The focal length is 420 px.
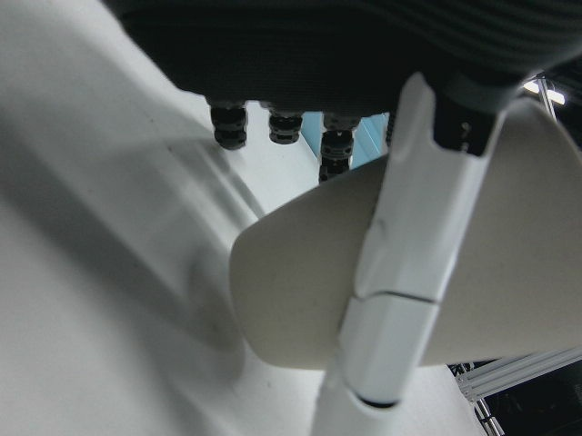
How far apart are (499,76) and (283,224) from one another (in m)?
0.070

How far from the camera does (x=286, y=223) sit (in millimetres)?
127

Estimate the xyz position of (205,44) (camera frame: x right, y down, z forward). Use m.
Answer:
(-0.021, -0.041, 0.101)

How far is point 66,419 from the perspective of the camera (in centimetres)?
10.1

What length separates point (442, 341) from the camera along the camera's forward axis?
0.111 metres

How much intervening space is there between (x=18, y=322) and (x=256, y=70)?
8.4 centimetres

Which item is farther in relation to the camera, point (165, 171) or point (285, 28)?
point (165, 171)

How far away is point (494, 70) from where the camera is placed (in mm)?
78

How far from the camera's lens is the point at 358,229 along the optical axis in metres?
0.113

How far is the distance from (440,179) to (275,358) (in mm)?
80

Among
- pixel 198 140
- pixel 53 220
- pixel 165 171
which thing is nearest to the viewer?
pixel 53 220

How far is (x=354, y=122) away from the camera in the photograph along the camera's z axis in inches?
8.23

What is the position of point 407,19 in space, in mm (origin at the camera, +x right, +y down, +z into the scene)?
(23, -39, 84)

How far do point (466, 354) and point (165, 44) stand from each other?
113 millimetres

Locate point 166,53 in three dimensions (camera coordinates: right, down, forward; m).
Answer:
(-0.031, -0.040, 0.104)

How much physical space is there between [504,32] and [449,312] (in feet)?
0.214

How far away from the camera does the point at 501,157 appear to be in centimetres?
10.1

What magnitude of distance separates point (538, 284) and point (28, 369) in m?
0.123

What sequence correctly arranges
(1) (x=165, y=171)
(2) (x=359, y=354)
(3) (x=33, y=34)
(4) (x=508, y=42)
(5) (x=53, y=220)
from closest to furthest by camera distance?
(4) (x=508, y=42) < (2) (x=359, y=354) < (5) (x=53, y=220) < (3) (x=33, y=34) < (1) (x=165, y=171)

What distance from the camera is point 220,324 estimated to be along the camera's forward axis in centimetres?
17.9

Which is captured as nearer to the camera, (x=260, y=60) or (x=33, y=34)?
(x=260, y=60)

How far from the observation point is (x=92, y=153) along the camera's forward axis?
0.514 ft

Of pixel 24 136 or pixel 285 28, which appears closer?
pixel 285 28
